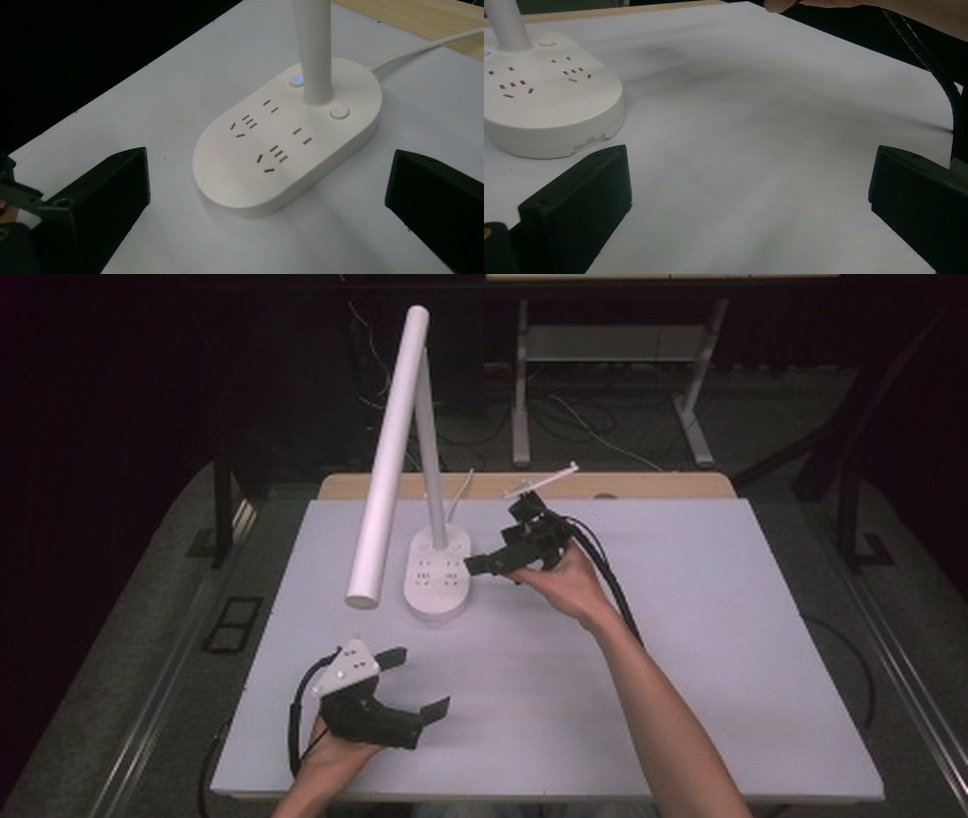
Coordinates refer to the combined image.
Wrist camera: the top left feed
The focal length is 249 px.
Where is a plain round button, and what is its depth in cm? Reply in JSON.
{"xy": [339, 112], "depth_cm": 20.1}
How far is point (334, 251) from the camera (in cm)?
17.8
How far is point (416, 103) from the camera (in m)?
0.220
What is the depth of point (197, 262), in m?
0.204
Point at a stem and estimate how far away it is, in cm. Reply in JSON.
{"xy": [312, 44], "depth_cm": 16.3}
